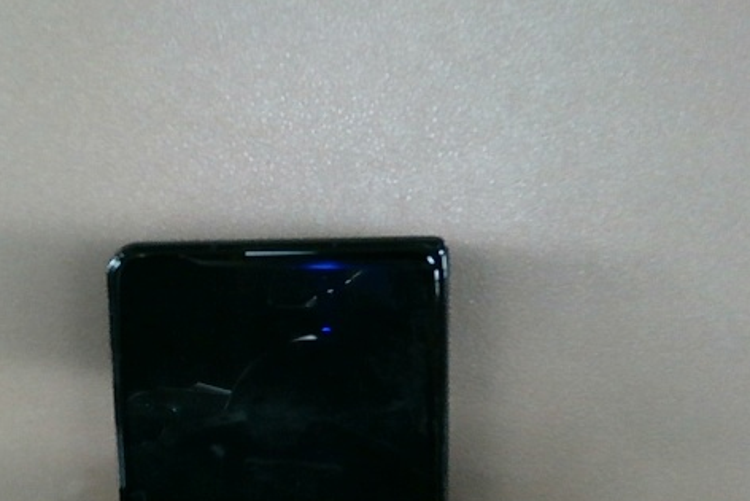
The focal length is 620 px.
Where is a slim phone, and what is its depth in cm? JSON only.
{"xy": [280, 368], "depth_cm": 12.4}
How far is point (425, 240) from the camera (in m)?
0.121
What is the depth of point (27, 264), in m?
0.136
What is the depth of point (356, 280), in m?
0.120
